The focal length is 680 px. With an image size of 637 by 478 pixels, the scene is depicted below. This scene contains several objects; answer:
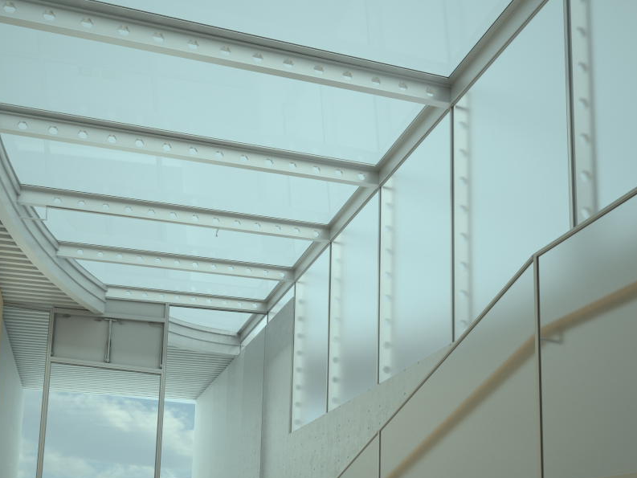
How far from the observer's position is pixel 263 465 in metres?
12.1

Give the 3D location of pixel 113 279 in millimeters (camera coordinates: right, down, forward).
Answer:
(-3629, 681, 12456)

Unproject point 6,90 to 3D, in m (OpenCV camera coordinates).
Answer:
(-3.15, -1.42, 7.66)

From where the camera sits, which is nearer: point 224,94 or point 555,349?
point 555,349

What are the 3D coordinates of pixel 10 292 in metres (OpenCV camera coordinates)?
(-5.09, 0.83, 11.52)

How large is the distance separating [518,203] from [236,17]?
2953mm

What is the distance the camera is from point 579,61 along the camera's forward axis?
5901mm

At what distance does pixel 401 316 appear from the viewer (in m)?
7.90

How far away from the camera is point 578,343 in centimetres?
268

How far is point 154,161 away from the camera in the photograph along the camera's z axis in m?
8.98

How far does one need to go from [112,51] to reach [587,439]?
19.9ft

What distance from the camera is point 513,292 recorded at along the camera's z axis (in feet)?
10.4

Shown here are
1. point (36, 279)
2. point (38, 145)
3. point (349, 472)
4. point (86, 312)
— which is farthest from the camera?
point (86, 312)

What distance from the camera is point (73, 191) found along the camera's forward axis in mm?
9552

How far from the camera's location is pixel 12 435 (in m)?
11.0

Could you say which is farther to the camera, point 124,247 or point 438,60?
point 124,247

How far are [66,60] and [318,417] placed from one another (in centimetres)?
541

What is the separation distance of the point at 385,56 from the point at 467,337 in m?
4.52

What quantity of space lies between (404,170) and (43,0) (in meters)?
4.04

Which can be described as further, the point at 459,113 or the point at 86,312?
the point at 86,312

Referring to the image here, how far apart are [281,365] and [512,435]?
933 centimetres

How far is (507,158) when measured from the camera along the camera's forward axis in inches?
258

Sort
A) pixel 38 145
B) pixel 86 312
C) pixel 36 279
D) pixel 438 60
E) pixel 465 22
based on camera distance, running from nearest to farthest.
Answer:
pixel 465 22 → pixel 438 60 → pixel 38 145 → pixel 36 279 → pixel 86 312
